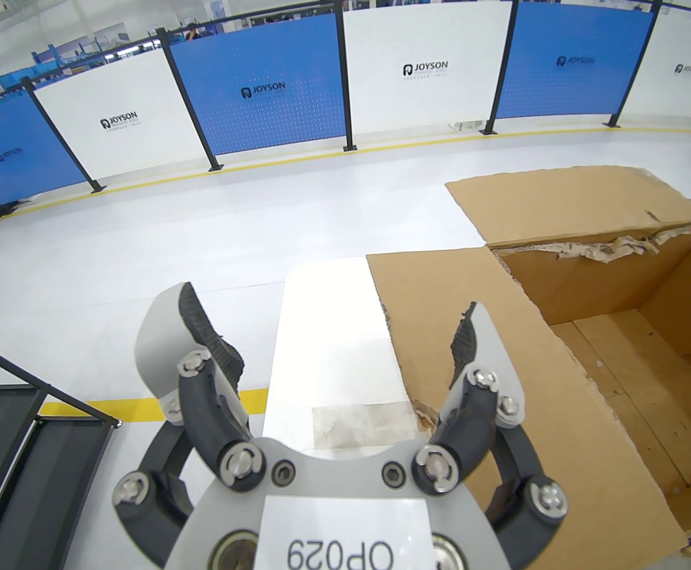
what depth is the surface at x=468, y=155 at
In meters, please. Roughly 2.379 m
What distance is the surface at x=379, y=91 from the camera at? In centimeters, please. Roughly 238.8 cm
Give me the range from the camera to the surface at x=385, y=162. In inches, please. Roughly 94.5 in
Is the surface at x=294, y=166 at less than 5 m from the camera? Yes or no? Yes
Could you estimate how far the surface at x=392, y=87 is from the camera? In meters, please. Roughly 2.371 m
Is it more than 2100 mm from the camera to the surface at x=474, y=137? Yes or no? Yes
